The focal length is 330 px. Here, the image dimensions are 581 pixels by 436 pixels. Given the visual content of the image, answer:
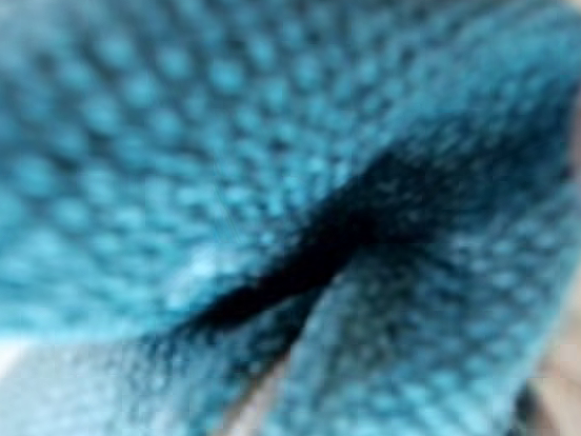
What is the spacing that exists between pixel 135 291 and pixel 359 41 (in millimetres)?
46

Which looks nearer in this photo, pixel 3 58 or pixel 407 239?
pixel 3 58

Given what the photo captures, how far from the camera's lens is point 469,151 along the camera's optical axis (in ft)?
0.219

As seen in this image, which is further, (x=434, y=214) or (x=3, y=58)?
(x=434, y=214)

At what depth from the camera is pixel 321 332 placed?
6.1cm

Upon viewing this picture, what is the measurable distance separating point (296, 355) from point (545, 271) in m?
0.048

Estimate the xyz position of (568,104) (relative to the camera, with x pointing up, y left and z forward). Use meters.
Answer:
(0.022, -0.055, 0.070)

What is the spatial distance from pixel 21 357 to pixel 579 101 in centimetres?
14.8

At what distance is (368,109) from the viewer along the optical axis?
4.7 centimetres

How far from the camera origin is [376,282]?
0.215 feet

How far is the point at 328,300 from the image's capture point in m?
0.066

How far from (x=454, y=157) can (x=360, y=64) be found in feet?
0.104

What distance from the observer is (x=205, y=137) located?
0.134 ft

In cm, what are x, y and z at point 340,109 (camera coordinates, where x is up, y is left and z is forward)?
(1.4, -0.6, 4.4)

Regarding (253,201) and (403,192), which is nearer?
(253,201)

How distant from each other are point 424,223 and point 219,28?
0.053 m

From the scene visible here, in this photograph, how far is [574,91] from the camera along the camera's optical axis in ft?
0.230

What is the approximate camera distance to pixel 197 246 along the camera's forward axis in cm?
4.7

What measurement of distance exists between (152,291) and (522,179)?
0.071 meters

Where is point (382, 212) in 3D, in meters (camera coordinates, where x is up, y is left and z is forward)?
(0.001, -0.019, 0.069)

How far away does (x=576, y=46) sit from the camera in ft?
0.219
